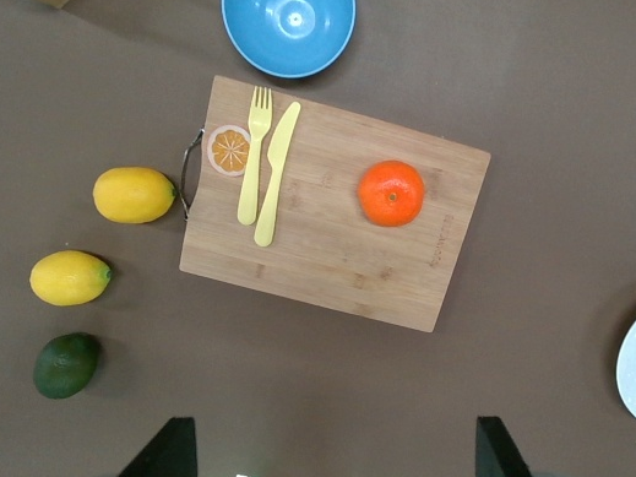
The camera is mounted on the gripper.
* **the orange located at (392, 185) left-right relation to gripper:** right
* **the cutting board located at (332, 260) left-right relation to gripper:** left
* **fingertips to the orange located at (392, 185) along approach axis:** 352 millimeters
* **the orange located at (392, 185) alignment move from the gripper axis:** right: 36 millimeters, up: 96 millimeters
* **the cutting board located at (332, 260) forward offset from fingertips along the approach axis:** 427 millimeters
